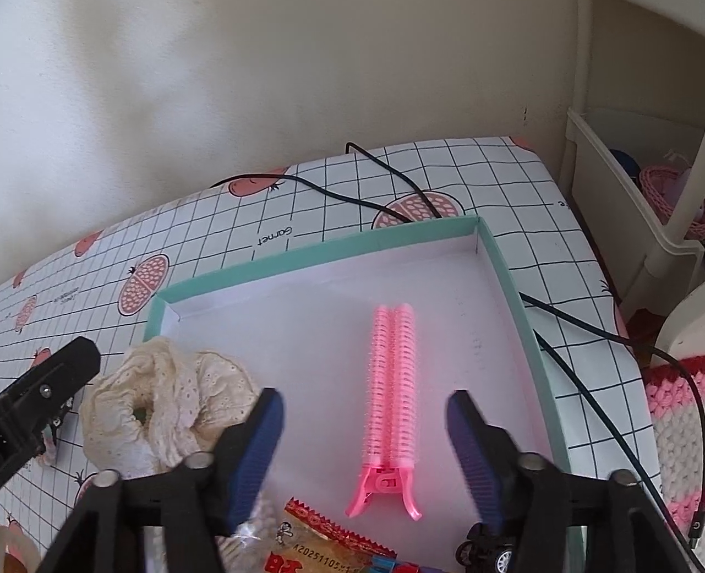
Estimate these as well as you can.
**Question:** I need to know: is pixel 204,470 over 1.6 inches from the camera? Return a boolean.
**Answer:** True

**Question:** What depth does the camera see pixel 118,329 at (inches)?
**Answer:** It's roughly 10.1 inches from the lens.

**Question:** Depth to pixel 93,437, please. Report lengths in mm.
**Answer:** Its depth is about 127 millimeters.

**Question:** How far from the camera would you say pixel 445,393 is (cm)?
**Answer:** I'd say 16.3 centimeters.

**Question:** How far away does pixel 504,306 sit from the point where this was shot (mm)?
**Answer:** Estimated at 171 millimeters.

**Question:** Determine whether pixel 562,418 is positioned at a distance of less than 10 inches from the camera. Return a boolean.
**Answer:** True

